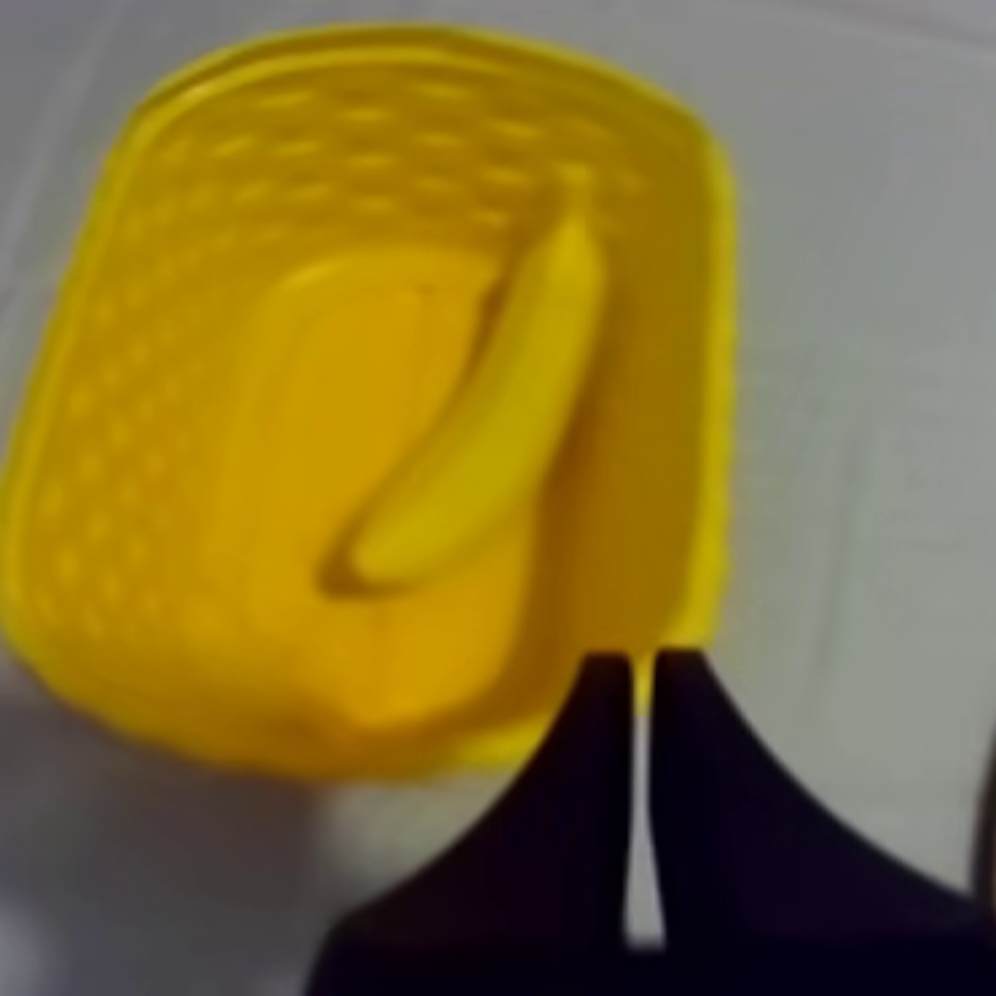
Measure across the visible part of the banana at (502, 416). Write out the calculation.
True size ≈ 14.0 cm
Endpoints: (401, 585), (600, 254)
Size in the image = √((600 - 401)² + (585 - 254)²) = 386 px
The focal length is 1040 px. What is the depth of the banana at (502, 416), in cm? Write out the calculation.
Distance = focal length · true size / size in the image = 1040 · 14.0 / 386 = 37.7 cm
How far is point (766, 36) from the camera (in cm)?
51.6
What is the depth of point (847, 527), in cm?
40.4
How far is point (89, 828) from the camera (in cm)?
31.2
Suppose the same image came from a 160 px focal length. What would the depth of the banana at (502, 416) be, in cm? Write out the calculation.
Distance = focal length · true size / size in the image = 160 · 14.0 / 386 = 5.8 cm
